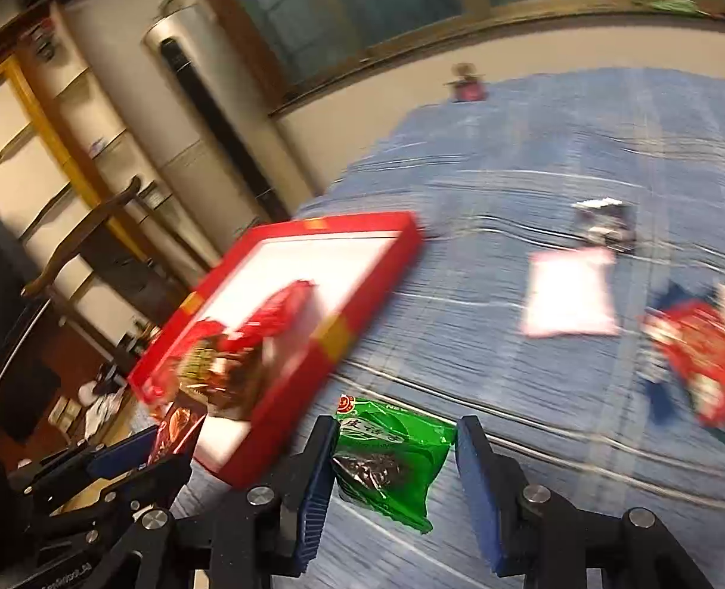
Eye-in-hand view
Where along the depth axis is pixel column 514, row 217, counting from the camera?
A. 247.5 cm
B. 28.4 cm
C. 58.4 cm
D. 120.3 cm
B
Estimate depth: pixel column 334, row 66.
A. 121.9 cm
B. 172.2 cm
B
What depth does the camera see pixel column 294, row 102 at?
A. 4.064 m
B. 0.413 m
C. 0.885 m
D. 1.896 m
D
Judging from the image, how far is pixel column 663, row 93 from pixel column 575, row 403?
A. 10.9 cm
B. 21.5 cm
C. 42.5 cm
C
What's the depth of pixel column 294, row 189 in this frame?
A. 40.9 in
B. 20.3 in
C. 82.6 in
C
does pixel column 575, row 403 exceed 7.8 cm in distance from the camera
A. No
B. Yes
B
